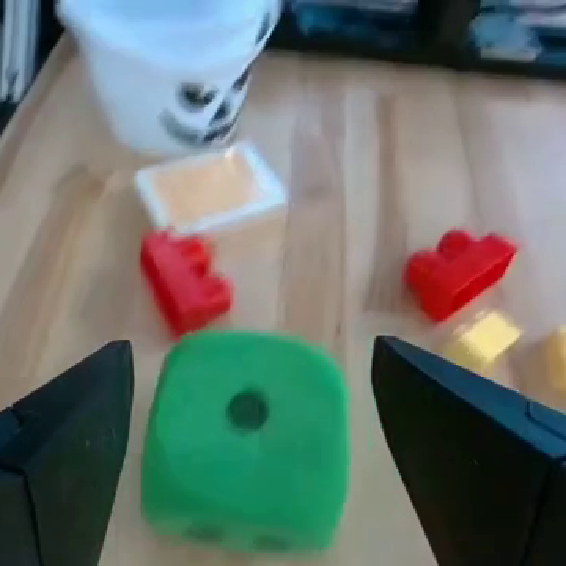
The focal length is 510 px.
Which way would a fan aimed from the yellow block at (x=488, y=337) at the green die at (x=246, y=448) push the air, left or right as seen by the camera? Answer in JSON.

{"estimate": "left"}

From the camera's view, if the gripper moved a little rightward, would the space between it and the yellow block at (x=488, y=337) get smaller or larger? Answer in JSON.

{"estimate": "smaller"}

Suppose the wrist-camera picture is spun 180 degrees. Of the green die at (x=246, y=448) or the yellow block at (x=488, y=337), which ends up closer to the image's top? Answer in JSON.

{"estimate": "the green die"}

